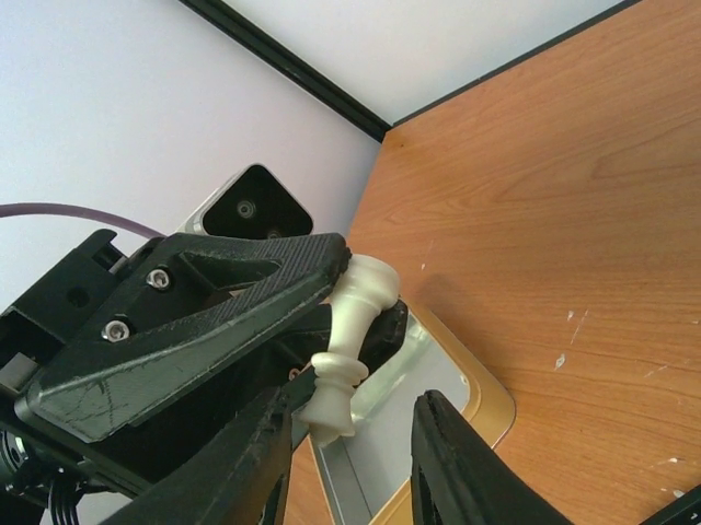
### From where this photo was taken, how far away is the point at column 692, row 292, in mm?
Roughly 280 mm.

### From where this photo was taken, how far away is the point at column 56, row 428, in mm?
Roughly 110 mm.

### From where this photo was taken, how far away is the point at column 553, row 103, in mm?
Roughly 467 mm.

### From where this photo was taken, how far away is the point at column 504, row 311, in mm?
Roughly 398 mm.

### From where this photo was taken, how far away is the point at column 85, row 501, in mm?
Roughly 565 mm.

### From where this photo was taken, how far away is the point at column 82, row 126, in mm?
Roughly 593 mm.

